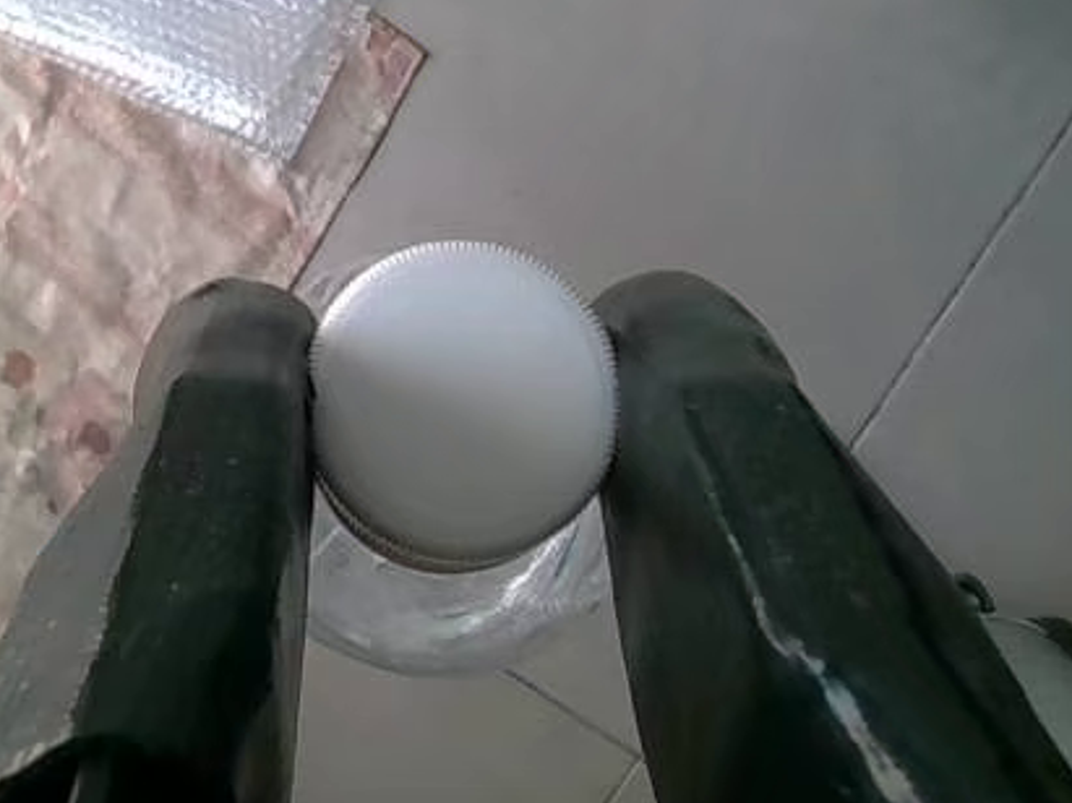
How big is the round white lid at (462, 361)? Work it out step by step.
Physical size ~ 2.6 cm
Edge pixels: (462, 243), (462, 567)
Size in pixels = 567 - 243 = 324 px
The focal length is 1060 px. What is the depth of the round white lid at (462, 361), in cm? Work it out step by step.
Distance from the camera = focal length * physical size / size in pixels = 1060 * 2.6 / 324 = 8.5 cm
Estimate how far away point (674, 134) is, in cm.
63.9
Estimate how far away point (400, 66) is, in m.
0.668
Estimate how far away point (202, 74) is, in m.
0.694
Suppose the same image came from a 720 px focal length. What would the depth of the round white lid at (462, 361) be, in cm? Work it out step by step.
Distance from the camera = focal length * physical size / size in pixels = 720 * 2.6 / 324 = 5.8 cm
